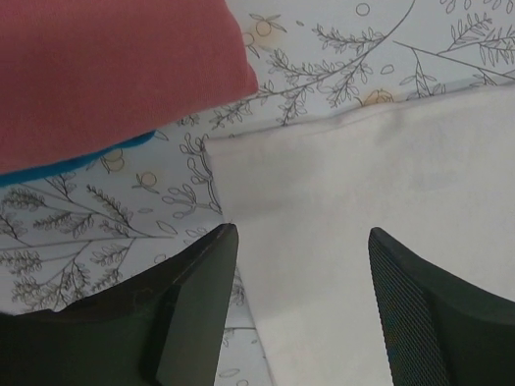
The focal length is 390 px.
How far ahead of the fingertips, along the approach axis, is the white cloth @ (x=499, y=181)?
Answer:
about 6.1 centimeters
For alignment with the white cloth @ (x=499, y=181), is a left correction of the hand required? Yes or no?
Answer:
no
